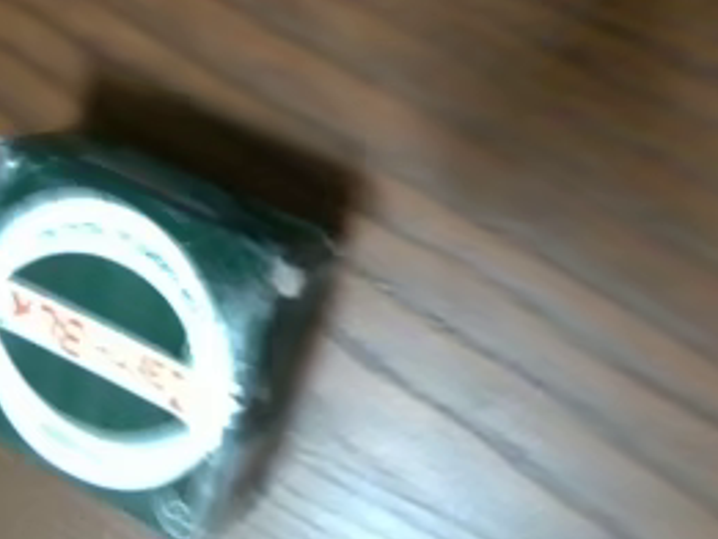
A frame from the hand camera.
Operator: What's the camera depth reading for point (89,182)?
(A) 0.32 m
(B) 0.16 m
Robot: (B)
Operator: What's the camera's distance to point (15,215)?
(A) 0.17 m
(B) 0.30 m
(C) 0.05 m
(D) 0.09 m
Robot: (A)
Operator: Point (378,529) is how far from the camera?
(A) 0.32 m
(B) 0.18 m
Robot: (B)
